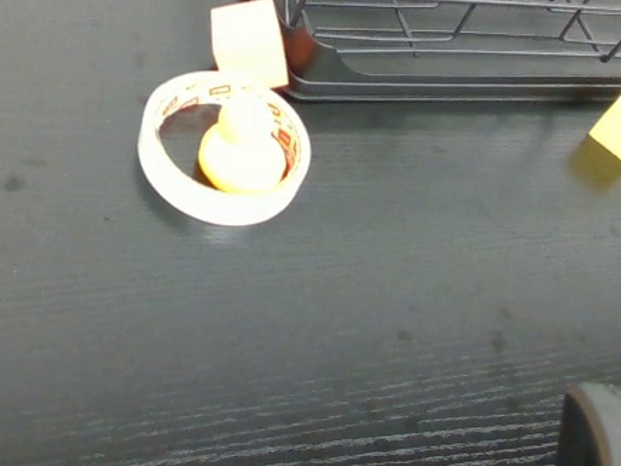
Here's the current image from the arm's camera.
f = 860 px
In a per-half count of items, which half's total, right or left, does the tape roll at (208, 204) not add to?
right
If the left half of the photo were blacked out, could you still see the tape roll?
no
